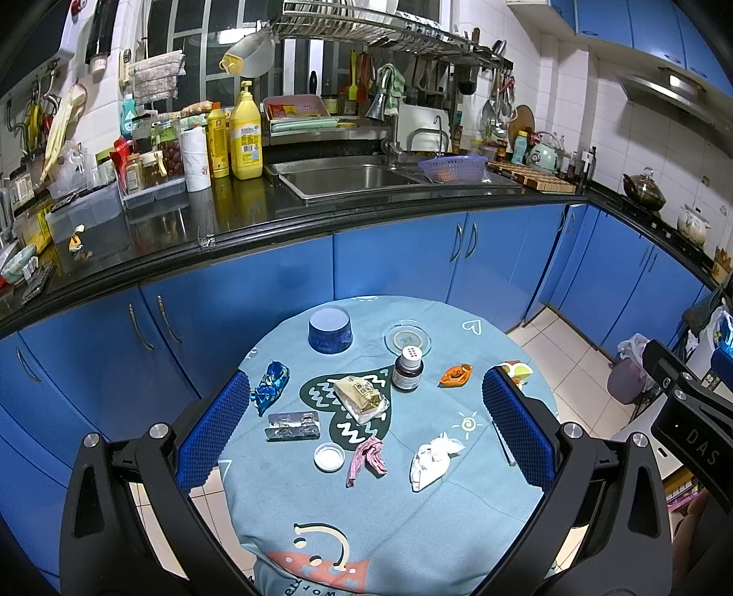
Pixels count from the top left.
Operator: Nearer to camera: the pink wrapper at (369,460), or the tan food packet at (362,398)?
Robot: the pink wrapper
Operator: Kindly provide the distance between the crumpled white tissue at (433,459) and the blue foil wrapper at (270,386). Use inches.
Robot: approx. 10.0 inches
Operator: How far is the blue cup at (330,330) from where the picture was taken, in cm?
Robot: approx. 45.4 centimetres
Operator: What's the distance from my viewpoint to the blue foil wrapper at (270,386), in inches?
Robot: approx. 15.4 inches
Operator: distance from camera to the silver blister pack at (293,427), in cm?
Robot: approx. 35.0 centimetres
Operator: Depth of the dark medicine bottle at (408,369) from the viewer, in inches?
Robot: approx. 15.7 inches
